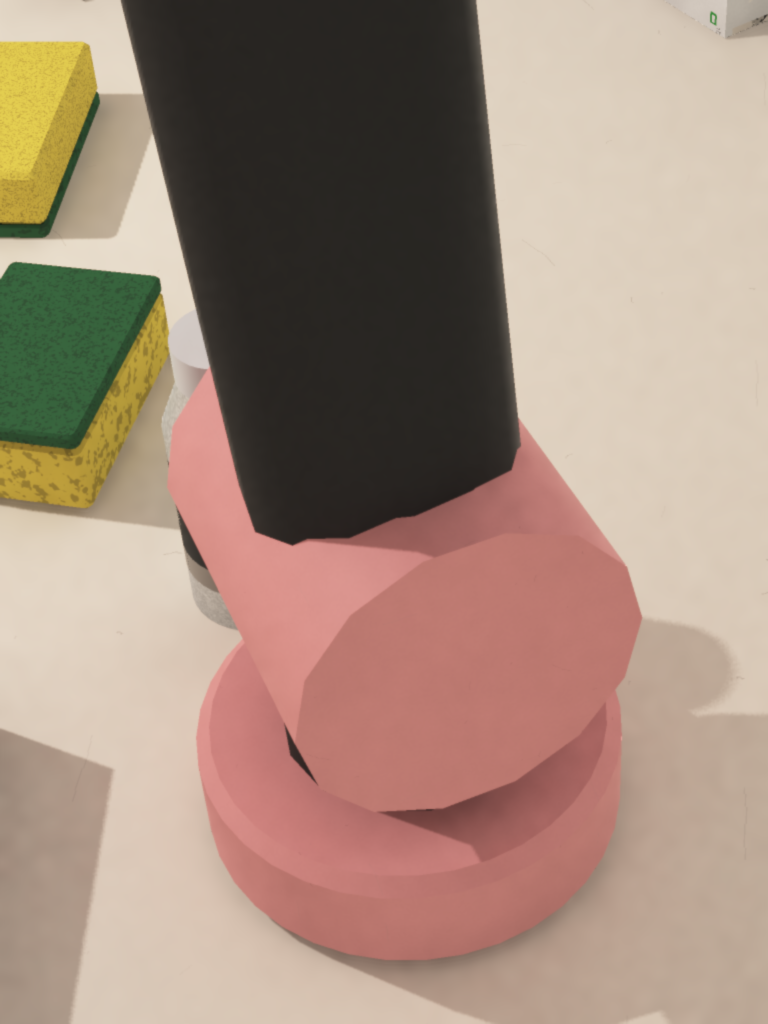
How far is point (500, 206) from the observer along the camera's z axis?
2.473 feet

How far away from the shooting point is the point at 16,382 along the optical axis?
0.642m

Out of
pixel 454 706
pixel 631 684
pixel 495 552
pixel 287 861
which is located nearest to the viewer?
pixel 495 552

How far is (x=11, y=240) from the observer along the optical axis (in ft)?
2.485

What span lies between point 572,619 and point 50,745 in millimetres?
189

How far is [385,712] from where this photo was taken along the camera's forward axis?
44.7 cm

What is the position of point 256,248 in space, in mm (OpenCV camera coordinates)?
(-25, -51, 381)

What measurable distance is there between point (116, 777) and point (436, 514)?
17.5cm

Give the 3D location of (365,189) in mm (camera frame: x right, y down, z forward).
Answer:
(-3, -61, 369)

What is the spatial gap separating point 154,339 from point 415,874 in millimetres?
260

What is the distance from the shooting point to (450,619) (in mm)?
435

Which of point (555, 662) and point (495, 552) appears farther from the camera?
point (555, 662)

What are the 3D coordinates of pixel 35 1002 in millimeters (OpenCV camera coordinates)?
(-90, 127, 508)

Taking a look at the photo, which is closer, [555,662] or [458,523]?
[458,523]

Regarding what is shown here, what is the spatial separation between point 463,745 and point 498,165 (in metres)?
0.364

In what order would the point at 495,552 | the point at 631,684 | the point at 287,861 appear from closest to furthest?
the point at 495,552, the point at 287,861, the point at 631,684

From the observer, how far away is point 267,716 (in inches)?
20.78

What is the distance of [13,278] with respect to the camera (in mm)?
683

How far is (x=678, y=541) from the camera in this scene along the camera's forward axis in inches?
24.25

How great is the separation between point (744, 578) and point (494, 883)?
0.518 feet

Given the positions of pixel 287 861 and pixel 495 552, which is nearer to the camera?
pixel 495 552

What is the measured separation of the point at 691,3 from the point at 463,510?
479mm

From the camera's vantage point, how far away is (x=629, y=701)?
57.0 cm
